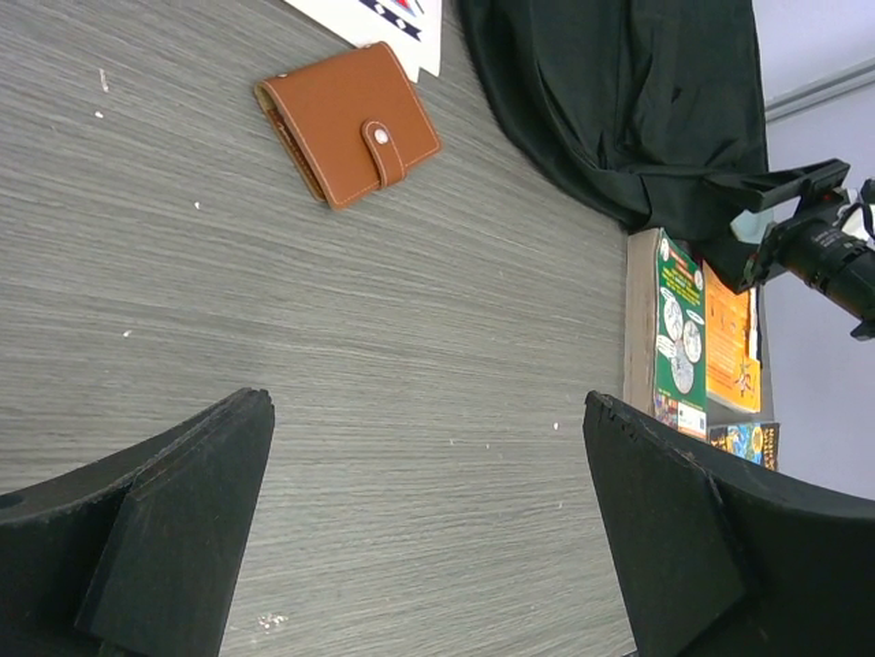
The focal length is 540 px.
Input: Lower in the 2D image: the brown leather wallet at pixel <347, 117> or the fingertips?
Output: The fingertips.
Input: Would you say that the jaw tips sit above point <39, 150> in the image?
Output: No.
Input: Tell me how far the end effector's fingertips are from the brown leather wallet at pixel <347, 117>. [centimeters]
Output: About 22.9 cm.
